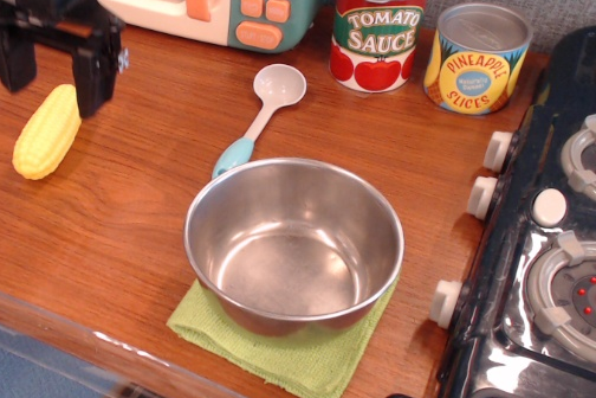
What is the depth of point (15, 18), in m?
0.432
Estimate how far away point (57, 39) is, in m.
0.420
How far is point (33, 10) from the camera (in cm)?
40.5
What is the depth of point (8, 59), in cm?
44.3
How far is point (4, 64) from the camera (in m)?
0.442
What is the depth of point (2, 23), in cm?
42.8
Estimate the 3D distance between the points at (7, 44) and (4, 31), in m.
0.011
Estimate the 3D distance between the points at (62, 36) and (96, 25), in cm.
3.4
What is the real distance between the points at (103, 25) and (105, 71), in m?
0.031
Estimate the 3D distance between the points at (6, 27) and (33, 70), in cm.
4.4
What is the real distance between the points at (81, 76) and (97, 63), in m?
0.015
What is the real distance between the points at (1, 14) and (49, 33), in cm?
3.3
